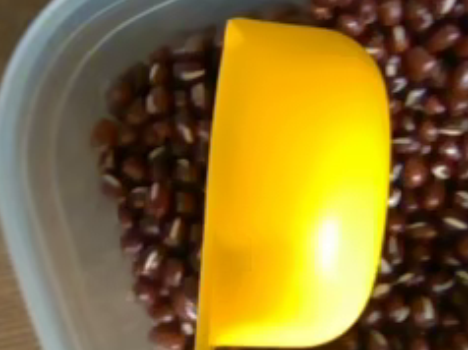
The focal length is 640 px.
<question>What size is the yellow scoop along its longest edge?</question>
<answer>about 5.6 centimeters</answer>
